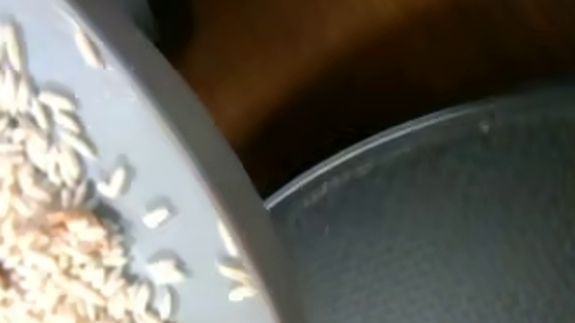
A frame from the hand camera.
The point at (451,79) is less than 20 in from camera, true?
Yep.
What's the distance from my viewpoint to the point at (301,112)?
18.9 cm.
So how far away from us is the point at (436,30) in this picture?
17.0 cm.
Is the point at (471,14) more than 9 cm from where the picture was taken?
Yep.
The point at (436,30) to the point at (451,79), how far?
1.5 cm.
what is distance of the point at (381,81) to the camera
17.9 cm.
